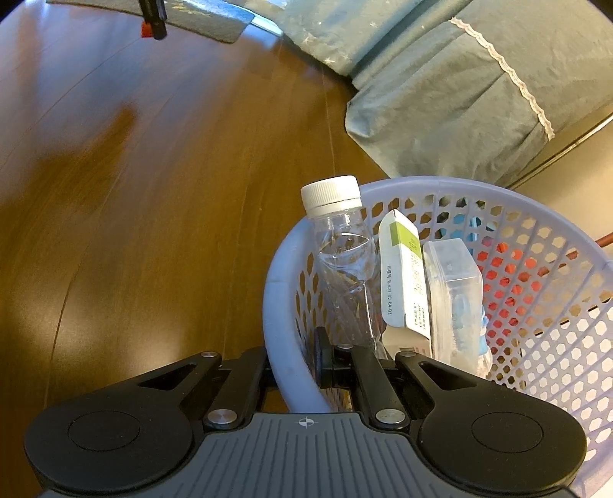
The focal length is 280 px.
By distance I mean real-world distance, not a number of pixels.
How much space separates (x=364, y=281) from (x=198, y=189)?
8.48 inches

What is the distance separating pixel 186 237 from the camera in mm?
231

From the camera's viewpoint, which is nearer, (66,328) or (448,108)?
(66,328)

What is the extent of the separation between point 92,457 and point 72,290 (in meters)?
0.17

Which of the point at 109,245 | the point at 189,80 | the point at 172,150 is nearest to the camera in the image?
the point at 109,245

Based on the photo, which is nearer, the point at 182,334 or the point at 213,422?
the point at 213,422

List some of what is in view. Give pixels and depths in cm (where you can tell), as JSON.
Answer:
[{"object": "white cap", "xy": [331, 194], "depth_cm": 11.5}, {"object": "pale laundry-style basket", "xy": [279, 306], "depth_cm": 10.0}, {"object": "clear plastic box", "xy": [455, 299]}]

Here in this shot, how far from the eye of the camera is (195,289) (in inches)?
8.51

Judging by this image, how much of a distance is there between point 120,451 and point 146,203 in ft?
0.76

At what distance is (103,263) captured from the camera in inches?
7.10

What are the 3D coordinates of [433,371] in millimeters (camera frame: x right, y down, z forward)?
(42, 29, 78)

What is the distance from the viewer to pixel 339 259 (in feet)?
0.37

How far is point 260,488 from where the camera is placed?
0.04 meters

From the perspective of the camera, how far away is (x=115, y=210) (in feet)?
0.67

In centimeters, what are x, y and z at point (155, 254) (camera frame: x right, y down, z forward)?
(-11.5, -2.0, 20.9)

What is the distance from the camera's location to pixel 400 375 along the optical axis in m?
0.08

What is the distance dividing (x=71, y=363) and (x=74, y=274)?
0.217 feet

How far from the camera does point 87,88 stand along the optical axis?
230 mm
